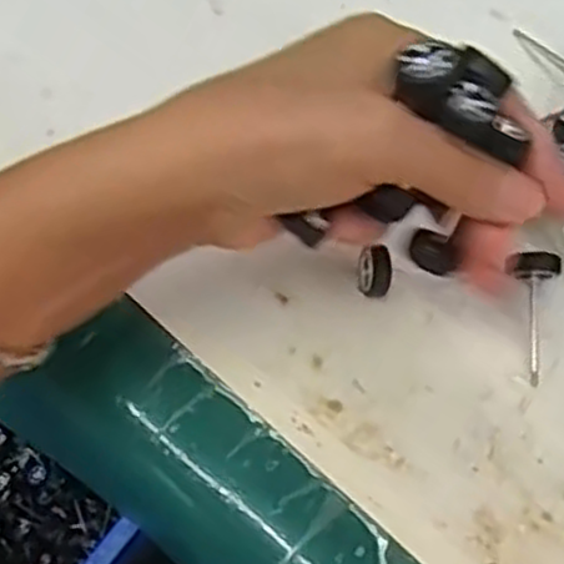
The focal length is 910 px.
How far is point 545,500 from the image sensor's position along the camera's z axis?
32.0cm

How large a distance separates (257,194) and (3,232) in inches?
2.95

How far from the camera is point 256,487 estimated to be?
0.323 metres

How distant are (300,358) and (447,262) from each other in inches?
2.82

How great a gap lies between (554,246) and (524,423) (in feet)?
0.227

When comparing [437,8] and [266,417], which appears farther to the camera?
[437,8]

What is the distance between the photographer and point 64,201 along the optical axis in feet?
0.843

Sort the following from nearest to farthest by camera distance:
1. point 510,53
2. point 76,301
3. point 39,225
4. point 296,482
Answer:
1. point 39,225
2. point 76,301
3. point 296,482
4. point 510,53

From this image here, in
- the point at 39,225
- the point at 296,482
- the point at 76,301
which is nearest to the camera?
the point at 39,225

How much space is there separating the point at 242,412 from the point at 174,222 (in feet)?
0.310

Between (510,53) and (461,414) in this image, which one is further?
(510,53)

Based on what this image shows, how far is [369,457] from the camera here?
32.6 cm

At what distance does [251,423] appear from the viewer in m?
0.332

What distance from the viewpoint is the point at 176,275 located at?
34.9cm

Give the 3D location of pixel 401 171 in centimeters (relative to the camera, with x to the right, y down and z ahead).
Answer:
(3.5, -3.2, 26.5)

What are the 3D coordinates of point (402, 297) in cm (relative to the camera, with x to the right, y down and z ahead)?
(4.6, 0.6, 35.0)

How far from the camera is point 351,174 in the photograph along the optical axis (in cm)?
26.2

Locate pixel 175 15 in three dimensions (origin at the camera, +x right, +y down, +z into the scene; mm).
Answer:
(-48, -120, 400)

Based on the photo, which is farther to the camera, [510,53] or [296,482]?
[510,53]

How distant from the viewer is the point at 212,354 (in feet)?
1.119

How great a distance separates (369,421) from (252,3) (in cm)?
19.5

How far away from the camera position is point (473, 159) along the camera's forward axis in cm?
27.0

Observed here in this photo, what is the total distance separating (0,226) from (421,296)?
16.3cm
